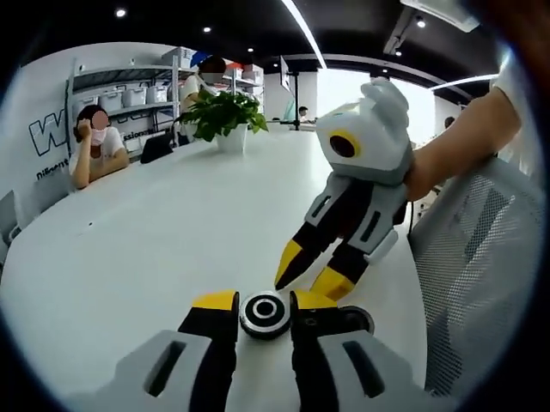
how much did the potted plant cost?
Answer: Can't tell the plant's price from the photo.
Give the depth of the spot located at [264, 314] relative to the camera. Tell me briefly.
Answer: Somewhere near 5.1 inches.
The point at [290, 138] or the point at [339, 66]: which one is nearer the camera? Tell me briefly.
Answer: The point at [290, 138] is closer.
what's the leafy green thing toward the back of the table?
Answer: It's a potted plant in a white pot.
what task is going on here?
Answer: Handling small round parts with two grippers
